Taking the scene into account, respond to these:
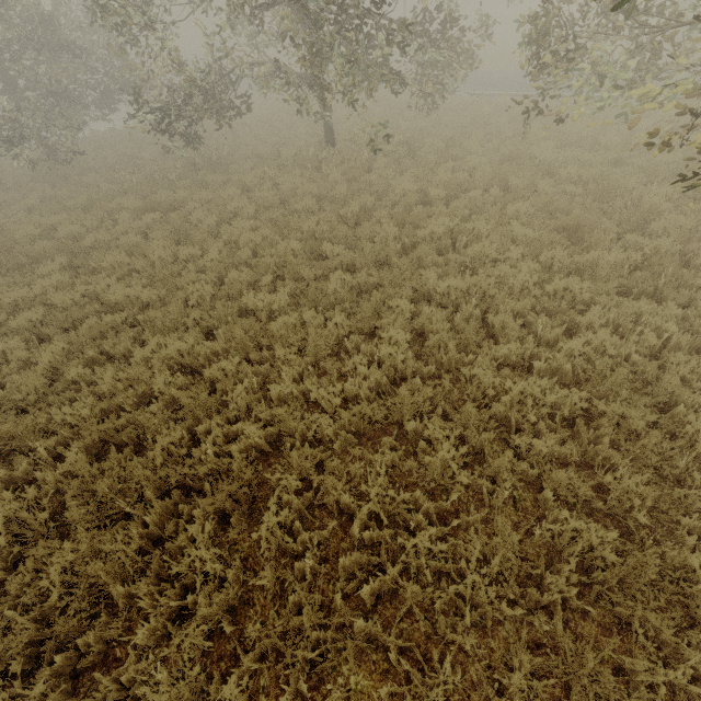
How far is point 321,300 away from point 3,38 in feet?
61.0

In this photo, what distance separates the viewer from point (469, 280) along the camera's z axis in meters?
6.29

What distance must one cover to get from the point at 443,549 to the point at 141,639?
306 centimetres

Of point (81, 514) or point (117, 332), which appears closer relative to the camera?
point (81, 514)

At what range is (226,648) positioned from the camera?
3.38 metres

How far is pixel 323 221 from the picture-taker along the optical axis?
973cm

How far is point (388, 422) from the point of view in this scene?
199 inches

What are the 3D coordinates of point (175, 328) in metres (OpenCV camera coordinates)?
(-3.41, -0.44, 6.84)

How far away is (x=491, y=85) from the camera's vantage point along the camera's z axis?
67.8ft

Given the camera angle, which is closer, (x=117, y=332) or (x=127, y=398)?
(x=127, y=398)

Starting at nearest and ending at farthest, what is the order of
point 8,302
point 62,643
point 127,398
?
1. point 62,643
2. point 127,398
3. point 8,302

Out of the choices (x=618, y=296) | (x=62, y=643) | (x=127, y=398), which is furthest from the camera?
(x=618, y=296)

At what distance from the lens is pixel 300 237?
9195 mm

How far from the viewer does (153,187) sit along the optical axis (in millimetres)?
12914

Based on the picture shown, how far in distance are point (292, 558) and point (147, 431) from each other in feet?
9.38

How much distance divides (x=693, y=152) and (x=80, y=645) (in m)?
15.5

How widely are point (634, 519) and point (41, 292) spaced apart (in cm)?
1178

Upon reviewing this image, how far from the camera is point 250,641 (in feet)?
11.2

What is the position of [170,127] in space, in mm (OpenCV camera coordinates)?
(-6602, -8168, 12844)

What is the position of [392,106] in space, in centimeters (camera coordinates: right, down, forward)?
(234, -1353, 1945)

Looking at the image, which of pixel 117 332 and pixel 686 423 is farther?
pixel 117 332

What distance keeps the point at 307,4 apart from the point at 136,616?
11717 millimetres

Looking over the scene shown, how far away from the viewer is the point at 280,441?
197 inches
